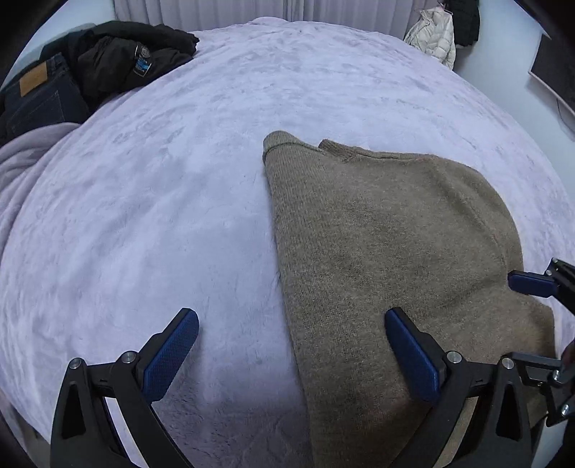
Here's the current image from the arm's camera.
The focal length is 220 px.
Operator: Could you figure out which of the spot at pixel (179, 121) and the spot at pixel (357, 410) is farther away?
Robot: The spot at pixel (179, 121)
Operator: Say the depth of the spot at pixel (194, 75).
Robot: 321 millimetres
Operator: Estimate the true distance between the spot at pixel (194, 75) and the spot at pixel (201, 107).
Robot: 185 millimetres
